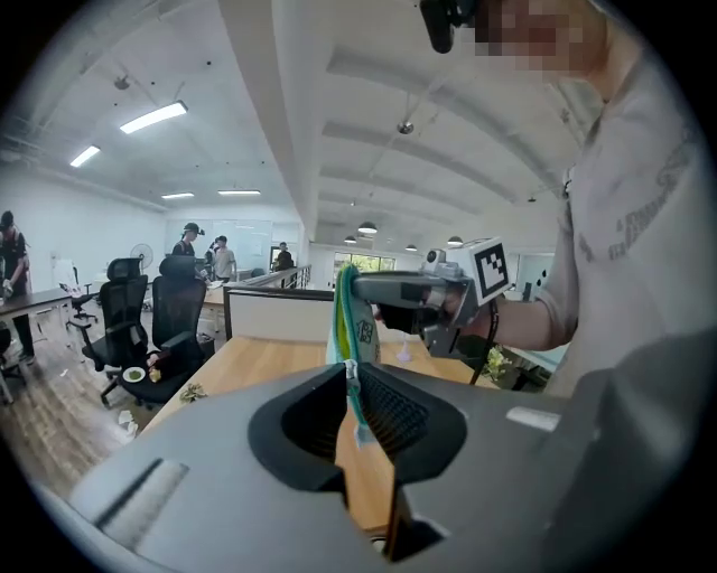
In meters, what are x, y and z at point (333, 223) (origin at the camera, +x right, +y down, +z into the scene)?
(-0.821, -2.337, 6.223)

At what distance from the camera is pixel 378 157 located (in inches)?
135.66

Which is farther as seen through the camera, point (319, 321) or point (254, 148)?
point (254, 148)

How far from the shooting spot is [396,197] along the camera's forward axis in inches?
206.48

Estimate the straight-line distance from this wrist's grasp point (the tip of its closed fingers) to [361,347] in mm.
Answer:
68

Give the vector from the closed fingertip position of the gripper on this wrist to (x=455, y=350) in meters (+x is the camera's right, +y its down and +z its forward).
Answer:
(0.127, 0.036, 0.089)

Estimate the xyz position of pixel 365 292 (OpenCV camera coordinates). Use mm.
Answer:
(11, 9, 171)

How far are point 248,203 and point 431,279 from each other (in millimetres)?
6179

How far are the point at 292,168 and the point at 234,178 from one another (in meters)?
4.479

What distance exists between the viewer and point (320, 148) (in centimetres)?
319.1

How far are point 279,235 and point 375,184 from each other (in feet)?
11.001

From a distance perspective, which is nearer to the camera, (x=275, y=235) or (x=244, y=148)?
(x=244, y=148)

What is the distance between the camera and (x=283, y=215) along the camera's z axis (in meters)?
4.941

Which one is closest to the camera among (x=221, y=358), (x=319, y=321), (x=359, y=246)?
(x=221, y=358)

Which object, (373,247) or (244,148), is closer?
(244,148)

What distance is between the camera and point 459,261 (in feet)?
0.584

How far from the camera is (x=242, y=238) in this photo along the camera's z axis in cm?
470.4

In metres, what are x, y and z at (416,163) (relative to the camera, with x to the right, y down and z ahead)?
(1.508, -2.964, 3.510)

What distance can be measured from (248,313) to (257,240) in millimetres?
4976

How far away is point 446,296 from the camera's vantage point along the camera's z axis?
0.552 ft

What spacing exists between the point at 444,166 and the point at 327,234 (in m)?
4.444

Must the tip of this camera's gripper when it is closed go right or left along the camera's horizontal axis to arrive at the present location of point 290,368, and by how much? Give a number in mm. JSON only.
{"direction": "left", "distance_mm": 272}

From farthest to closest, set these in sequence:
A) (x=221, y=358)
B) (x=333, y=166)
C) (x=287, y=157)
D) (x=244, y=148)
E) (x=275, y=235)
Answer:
(x=275, y=235), (x=333, y=166), (x=244, y=148), (x=287, y=157), (x=221, y=358)

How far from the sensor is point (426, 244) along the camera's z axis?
6796 mm

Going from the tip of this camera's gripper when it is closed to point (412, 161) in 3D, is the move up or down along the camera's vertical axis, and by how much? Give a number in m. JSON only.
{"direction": "up", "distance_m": 3.021}

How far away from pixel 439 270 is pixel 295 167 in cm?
195.6

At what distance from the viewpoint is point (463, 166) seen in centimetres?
324.7
